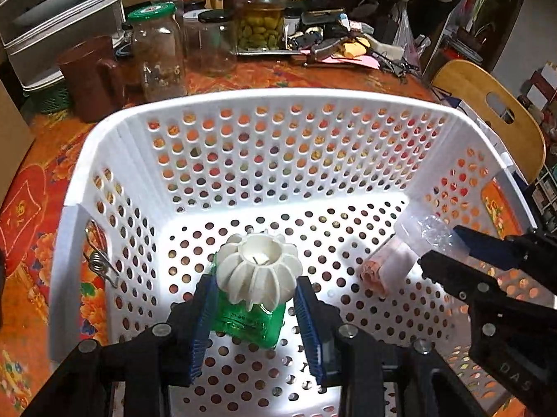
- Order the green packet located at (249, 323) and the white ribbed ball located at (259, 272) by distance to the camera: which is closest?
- the white ribbed ball
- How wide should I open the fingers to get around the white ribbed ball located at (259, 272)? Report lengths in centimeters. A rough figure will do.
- 4 cm
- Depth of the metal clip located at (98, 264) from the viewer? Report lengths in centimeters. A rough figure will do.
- 11 cm
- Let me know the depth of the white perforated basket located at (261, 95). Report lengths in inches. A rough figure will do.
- 6 in
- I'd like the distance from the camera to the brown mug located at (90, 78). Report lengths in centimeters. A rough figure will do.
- 25 cm
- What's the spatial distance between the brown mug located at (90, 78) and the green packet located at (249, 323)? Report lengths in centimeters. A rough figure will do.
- 34 cm
